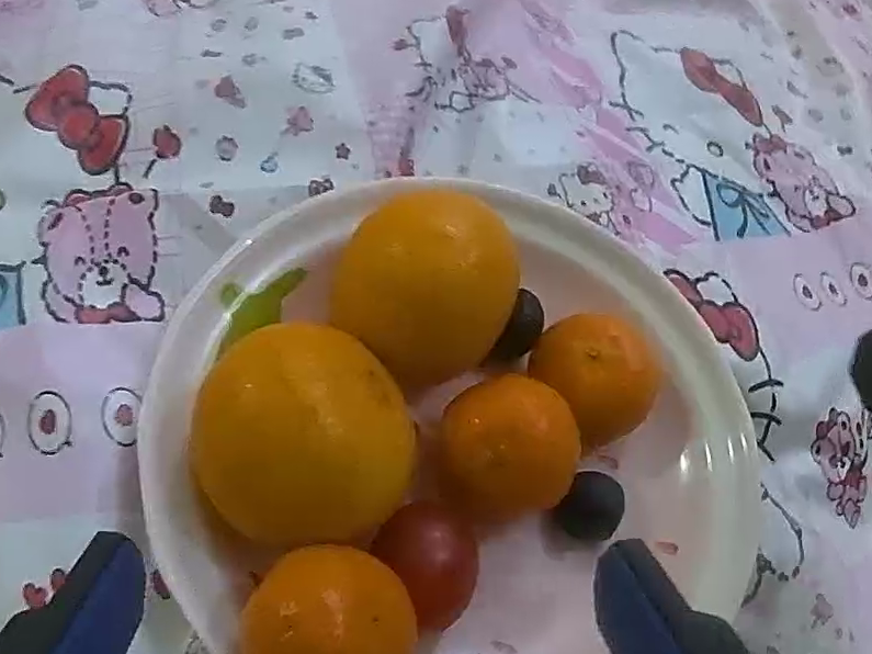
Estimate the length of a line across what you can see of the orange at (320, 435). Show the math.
Real span ≈ 6.0 cm
Opposite edges: (190, 435), (416, 435)
Span in pixels = 416 − 190 = 226 px
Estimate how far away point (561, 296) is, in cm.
24.1
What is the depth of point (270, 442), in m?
0.160
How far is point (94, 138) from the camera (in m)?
0.233
